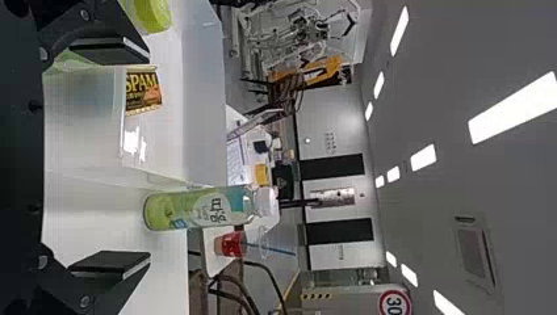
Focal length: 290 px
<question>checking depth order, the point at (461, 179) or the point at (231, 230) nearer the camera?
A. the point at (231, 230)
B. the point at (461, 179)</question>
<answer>A. the point at (231, 230)</answer>
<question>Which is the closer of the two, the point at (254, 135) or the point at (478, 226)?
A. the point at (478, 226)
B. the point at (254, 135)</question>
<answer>B. the point at (254, 135)</answer>
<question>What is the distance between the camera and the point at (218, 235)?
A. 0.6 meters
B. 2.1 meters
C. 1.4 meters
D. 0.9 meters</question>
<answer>D. 0.9 meters</answer>
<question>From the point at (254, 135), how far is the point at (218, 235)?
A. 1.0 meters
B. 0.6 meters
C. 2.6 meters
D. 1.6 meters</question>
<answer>B. 0.6 meters</answer>
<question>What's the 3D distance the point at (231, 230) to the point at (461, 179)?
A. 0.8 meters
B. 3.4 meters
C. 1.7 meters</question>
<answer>B. 3.4 meters</answer>
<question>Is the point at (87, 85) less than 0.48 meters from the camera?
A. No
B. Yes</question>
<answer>B. Yes</answer>
